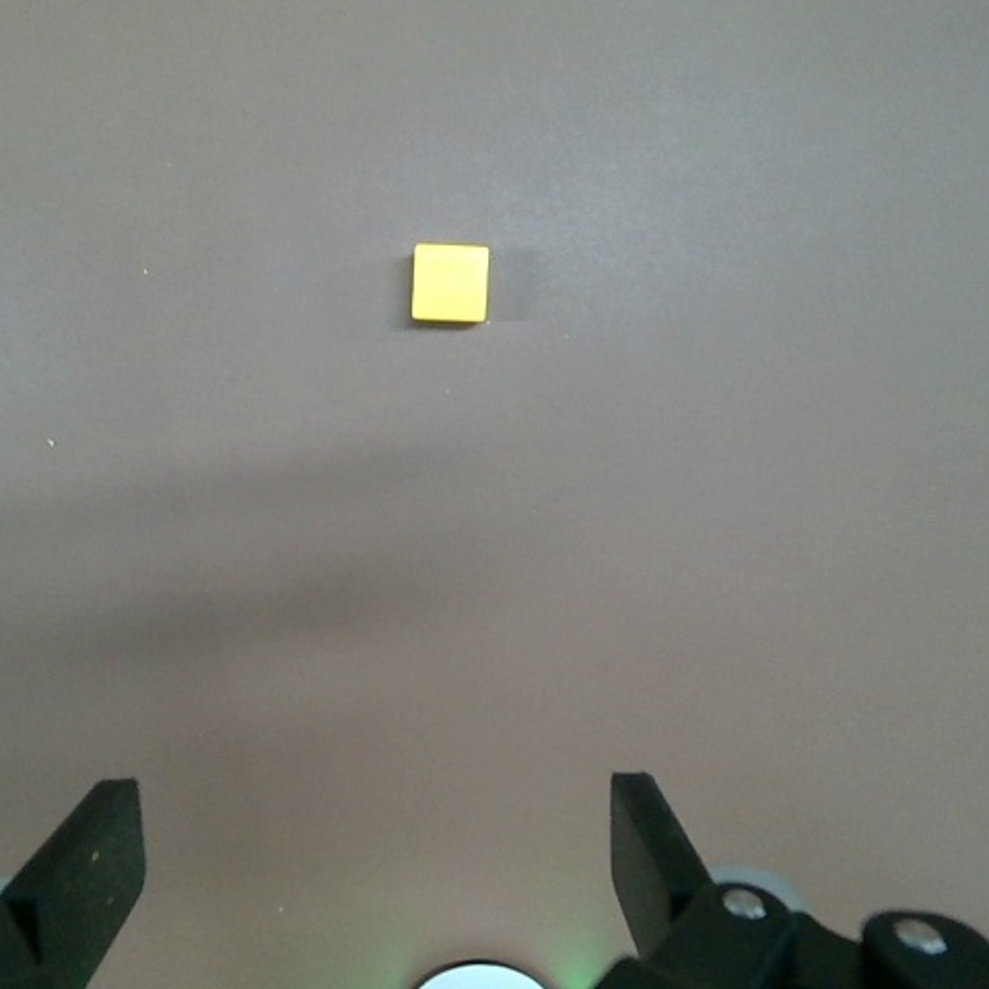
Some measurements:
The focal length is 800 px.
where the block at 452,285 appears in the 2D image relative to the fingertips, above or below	above
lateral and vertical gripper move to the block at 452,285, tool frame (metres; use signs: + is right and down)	0.030, -0.159
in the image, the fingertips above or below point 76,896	above
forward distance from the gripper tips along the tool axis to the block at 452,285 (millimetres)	400
